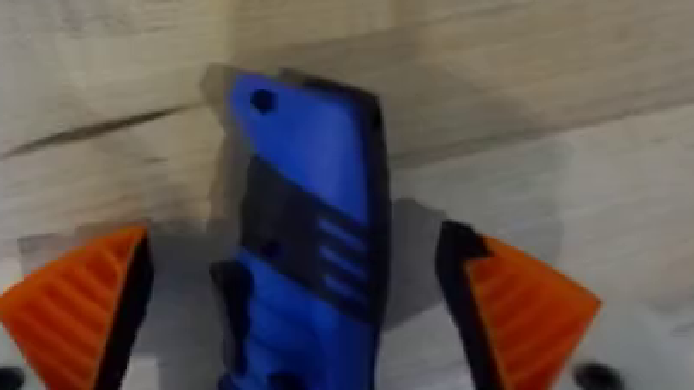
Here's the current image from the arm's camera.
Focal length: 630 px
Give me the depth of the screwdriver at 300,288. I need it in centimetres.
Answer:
About 18 cm.
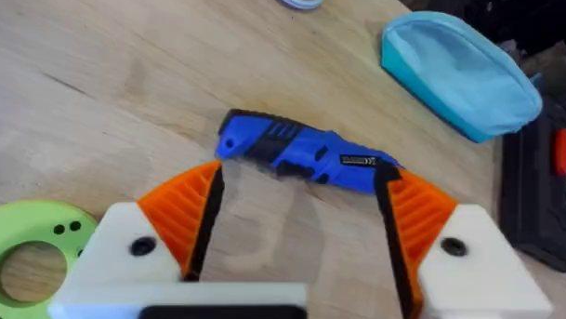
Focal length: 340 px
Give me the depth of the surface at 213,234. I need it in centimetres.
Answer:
About 28 cm.
